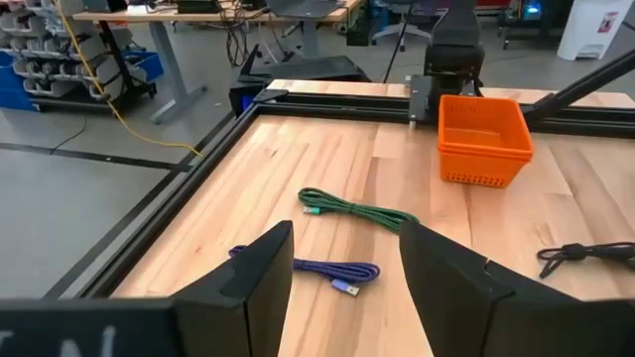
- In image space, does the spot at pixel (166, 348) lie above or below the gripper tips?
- below
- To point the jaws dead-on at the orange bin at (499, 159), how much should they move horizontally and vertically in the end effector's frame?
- right: 22.1 cm / down: 5.9 cm
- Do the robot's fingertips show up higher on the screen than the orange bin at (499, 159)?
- no
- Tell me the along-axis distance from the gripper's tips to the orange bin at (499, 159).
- around 30.4 cm
